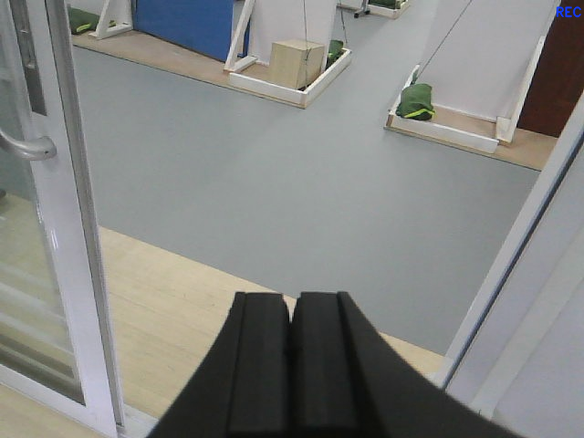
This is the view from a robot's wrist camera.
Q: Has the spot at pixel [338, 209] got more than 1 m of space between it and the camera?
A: Yes
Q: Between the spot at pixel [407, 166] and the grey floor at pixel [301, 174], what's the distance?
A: 0.59 m
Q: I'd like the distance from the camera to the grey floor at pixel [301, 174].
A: 2.14 m
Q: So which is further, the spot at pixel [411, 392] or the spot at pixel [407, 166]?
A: The spot at pixel [407, 166]
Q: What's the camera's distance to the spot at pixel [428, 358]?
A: 1.33 m
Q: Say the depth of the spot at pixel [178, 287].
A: 1.44 m
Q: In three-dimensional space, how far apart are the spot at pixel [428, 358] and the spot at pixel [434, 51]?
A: 2.19 m
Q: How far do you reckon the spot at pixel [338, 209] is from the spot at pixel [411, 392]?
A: 1.88 m
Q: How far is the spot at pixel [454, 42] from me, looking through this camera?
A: 2.86 m
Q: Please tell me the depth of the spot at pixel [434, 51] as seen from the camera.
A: 2.92 m
